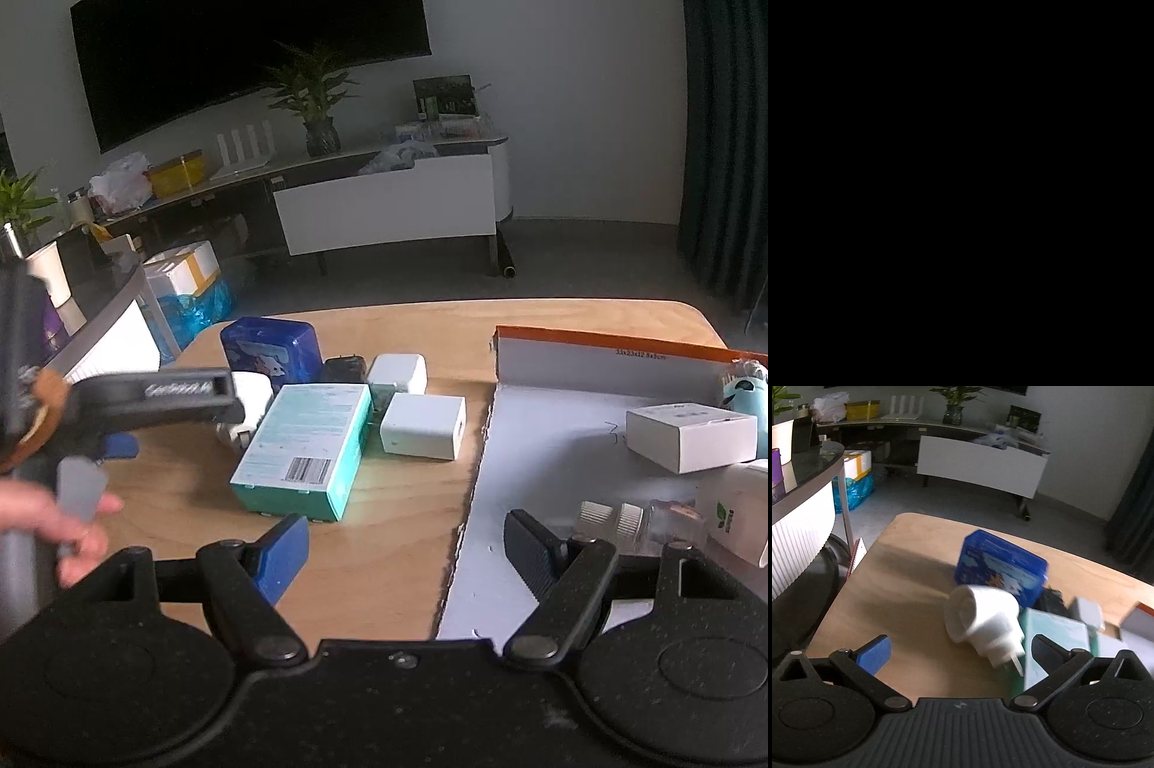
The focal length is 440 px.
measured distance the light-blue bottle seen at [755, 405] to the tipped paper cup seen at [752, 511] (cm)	9.2
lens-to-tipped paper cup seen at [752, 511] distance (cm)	15.2
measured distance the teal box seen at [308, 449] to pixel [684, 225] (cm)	154.8
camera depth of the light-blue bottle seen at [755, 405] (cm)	20.6
